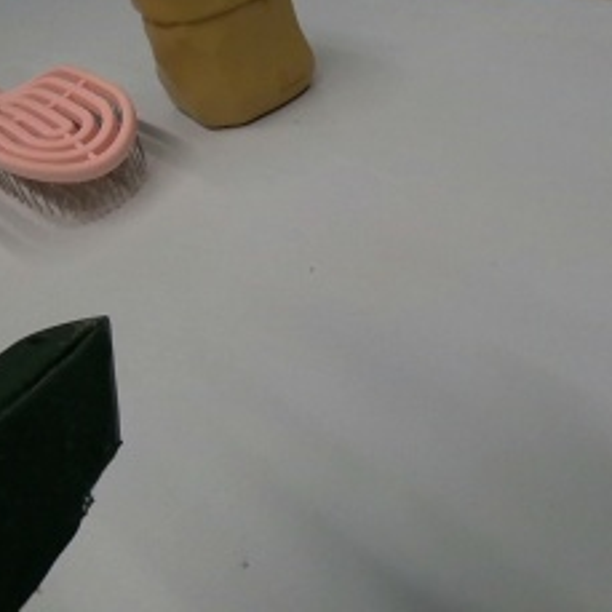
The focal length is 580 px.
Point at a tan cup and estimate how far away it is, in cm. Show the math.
Location: (233, 57)
Opposite edges: (153, 58), (292, 8)
Apparent span = sqrt((292 - 153)^2 + (58 - 8)^2) = 148 px
True span: about 7.4 cm
Depth = focal length * true span / apparent span = 580 * 7.4 / 148 = 29.0 cm
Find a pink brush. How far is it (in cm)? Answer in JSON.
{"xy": [44, 134], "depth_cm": 27.0}
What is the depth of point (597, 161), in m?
0.249
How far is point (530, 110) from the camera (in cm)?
28.4
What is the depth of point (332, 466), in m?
0.171
